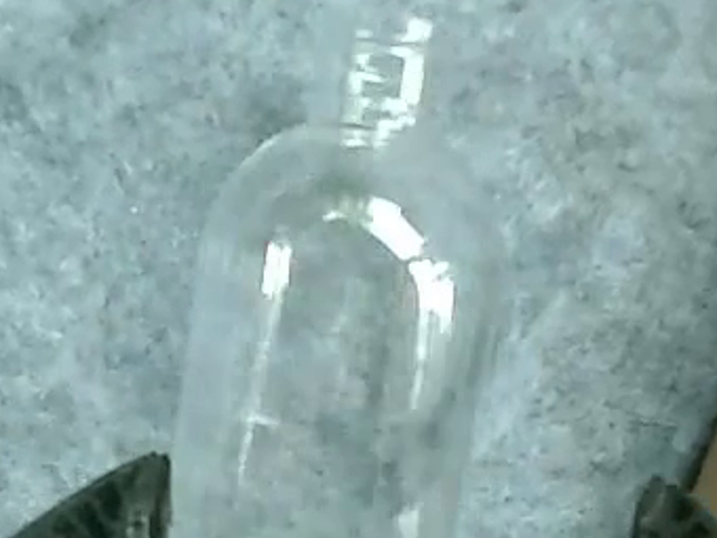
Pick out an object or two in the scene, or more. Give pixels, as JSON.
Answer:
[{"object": "clear bottle", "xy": [332, 412]}]

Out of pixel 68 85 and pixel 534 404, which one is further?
pixel 534 404

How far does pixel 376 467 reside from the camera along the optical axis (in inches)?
6.15

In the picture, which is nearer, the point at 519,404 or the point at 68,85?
the point at 68,85

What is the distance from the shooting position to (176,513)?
0.150 m

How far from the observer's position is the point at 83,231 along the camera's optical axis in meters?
0.142

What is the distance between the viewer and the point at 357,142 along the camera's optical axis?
0.149 m

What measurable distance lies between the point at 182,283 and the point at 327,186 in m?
0.027

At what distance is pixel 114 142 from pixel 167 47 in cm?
1.6

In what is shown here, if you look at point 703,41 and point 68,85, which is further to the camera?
point 703,41

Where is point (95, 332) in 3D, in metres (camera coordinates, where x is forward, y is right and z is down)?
(0.144, -0.041, 0.010)

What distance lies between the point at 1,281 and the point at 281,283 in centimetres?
4.3

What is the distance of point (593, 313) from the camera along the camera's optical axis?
0.529 ft

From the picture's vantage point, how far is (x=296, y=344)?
15.1 centimetres

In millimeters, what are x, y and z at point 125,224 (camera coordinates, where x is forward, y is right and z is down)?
(143, -36, -7)

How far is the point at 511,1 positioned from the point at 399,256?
0.043 metres

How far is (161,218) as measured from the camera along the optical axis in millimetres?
144

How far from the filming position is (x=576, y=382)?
0.162 meters
